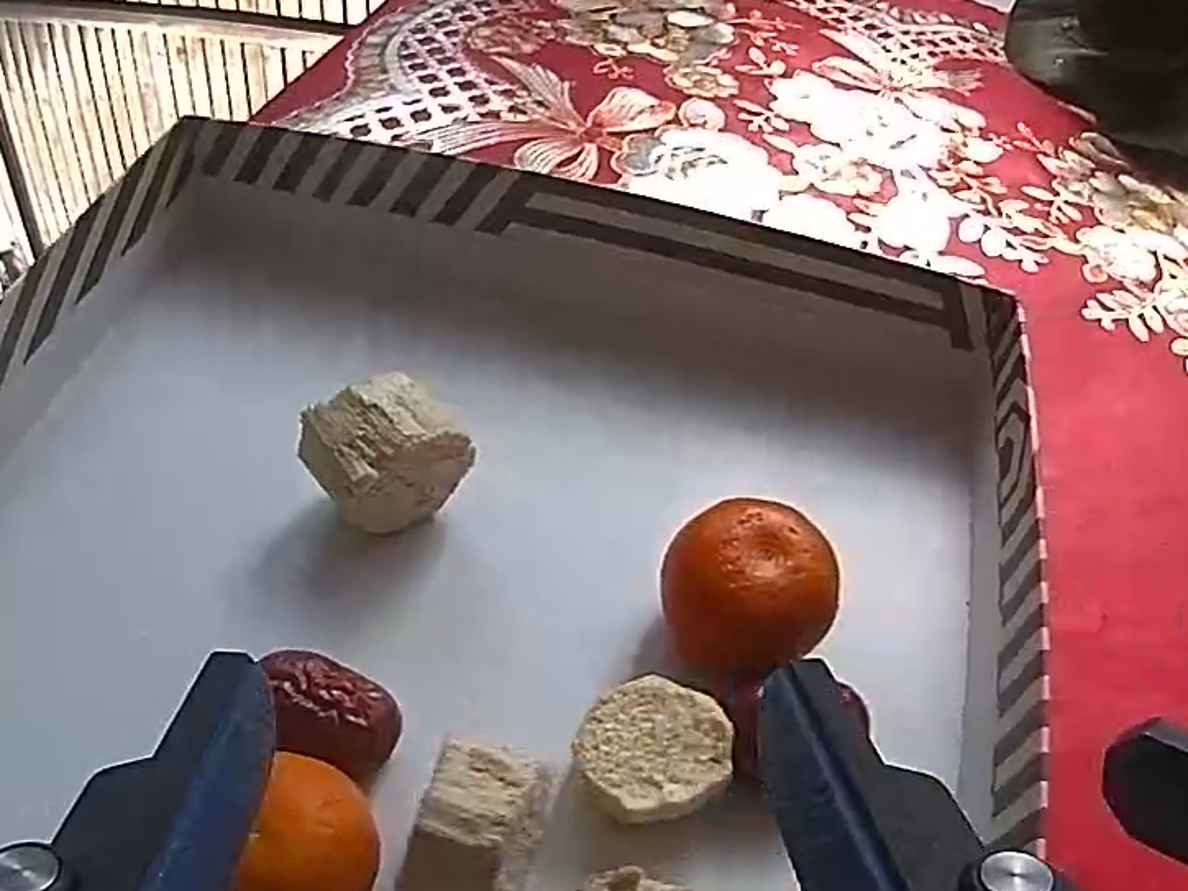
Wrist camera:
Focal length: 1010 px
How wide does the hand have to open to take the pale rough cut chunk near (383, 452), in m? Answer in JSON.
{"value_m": 0.028}

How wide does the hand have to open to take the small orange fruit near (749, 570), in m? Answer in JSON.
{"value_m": 0.033}

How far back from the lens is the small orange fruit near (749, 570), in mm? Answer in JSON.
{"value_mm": 174}

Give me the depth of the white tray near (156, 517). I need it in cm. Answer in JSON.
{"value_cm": 21.0}

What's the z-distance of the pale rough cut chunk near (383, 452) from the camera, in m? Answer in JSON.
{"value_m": 0.190}

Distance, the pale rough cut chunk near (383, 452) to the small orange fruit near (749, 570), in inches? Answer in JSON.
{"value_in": 2.8}

